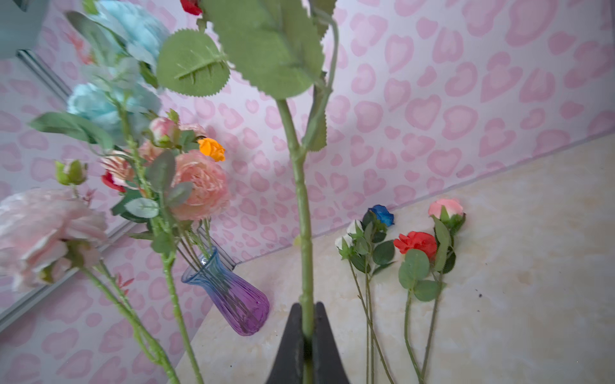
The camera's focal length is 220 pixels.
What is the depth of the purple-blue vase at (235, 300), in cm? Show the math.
Actual size ≈ 21.5 cm
Endpoints: (201, 266), (262, 326)
Size in the image = √((262 - 201)² + (326 - 266)²) = 86 px
Depth = focal length · actual size / size in the image = 220 · 21.5 / 86 = 55.0 cm
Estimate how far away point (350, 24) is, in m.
0.445
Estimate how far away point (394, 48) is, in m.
0.443
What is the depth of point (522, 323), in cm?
27.7
